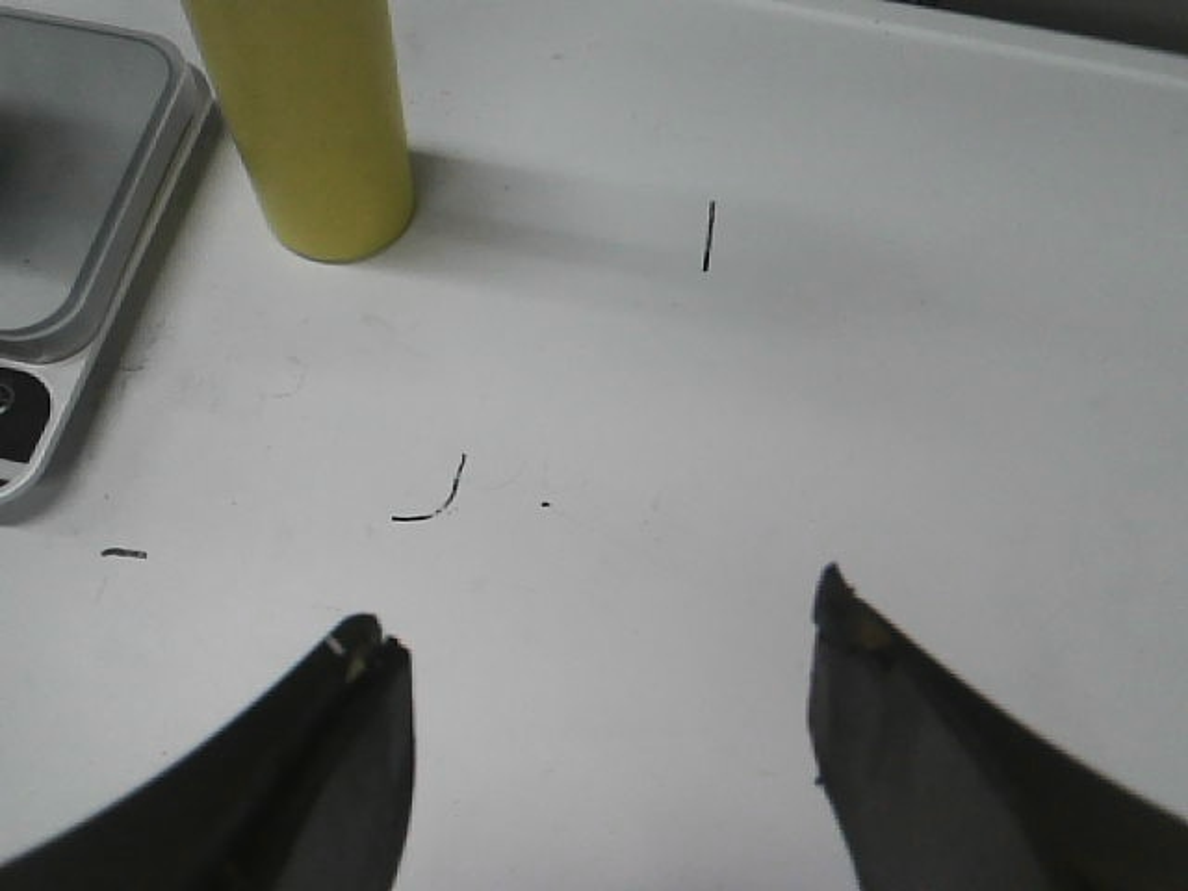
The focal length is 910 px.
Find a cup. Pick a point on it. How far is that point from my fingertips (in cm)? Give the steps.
Where the fingertips would meet: pixel (611, 674), depth ~ 11.7 cm
Cup: pixel (303, 69), depth ~ 28.8 cm
Forward = object depth - fingertip depth = 28.8 - 11.7 = 17.1 cm
Right of the fingertips ~ -9.2 cm
Down from the fingertips ~ -14.3 cm
Total distance = sqrt(forward**2 + right**2 + down**2) = sqrt(17.1**2 + (-9.2)**2 + (-14.3)**2) = 24.1 cm
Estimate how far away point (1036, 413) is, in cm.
37.9
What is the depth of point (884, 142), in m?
0.44
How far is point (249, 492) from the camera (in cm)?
33.6
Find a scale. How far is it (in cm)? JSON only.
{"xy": [104, 110], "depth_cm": 35.7}
